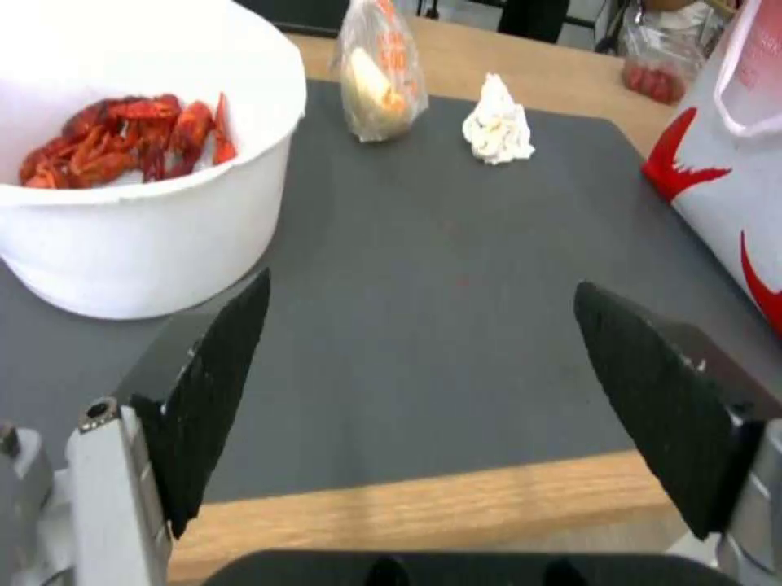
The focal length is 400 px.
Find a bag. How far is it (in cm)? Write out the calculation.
Pixel: (381, 76)
Opposite edges: (339, 76), (418, 59)
Apparent span = √((418 - 339)² + (76 - 59)²) = 81 px
Actual span ≈ 8.6 cm
Depth = focal length · actual span / apparent span = 400 · 8.6 / 81 = 42.5 cm
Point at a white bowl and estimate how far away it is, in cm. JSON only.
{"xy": [126, 251], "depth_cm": 21.0}
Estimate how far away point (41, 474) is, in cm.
7.2
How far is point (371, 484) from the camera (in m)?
0.23
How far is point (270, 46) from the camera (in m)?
0.31
